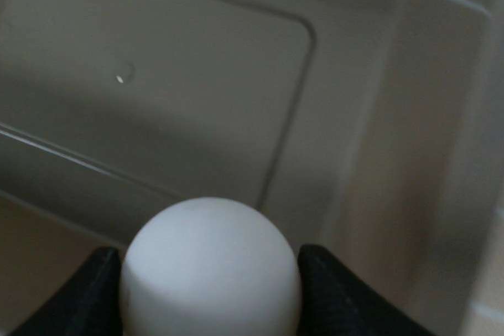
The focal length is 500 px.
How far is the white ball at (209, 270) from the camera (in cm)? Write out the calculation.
Physical size ≈ 3.6 cm
Edges: (122, 270), (297, 270)
Apparent size = 297 − 122 = 175 px
Depth = focal length × physical size / apparent size = 500 × 3.6 / 175 = 10.3 cm
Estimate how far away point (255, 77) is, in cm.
24.6
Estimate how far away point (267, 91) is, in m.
0.244
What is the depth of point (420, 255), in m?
0.142
